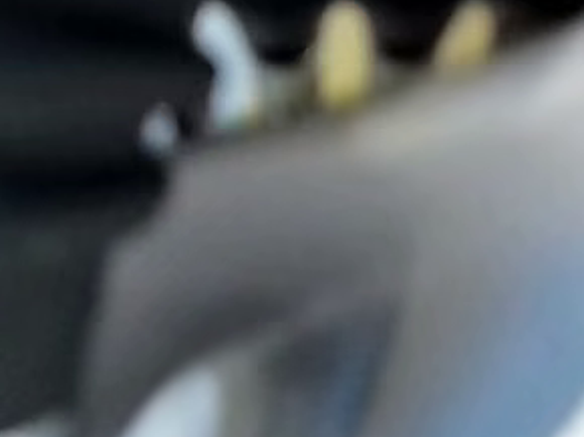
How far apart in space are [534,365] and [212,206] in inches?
2.36

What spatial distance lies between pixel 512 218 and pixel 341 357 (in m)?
0.035

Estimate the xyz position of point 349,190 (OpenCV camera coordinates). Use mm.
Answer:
(8, -4, 92)

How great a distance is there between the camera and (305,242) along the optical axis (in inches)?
3.73

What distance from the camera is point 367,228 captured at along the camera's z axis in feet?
0.313

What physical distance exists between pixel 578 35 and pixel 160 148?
0.184ft

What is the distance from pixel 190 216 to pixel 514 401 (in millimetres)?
62

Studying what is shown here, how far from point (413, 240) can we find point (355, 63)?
0.027 m

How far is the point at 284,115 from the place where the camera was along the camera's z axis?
0.296 feet

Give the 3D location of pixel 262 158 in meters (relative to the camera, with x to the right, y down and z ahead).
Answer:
(-0.004, -0.008, 0.089)

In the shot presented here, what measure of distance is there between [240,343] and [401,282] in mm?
27

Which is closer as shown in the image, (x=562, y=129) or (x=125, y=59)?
(x=125, y=59)

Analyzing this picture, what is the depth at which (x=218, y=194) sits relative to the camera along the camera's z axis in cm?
9.0

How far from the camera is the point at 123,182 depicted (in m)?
0.064

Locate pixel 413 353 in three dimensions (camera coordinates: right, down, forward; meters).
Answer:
(0.020, 0.022, 0.102)

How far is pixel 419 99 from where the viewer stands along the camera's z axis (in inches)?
3.49

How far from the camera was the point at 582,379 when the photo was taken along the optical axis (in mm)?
106

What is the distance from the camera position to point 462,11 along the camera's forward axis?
8.5cm

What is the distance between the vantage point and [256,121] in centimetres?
9.0

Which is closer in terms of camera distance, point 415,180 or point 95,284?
point 95,284
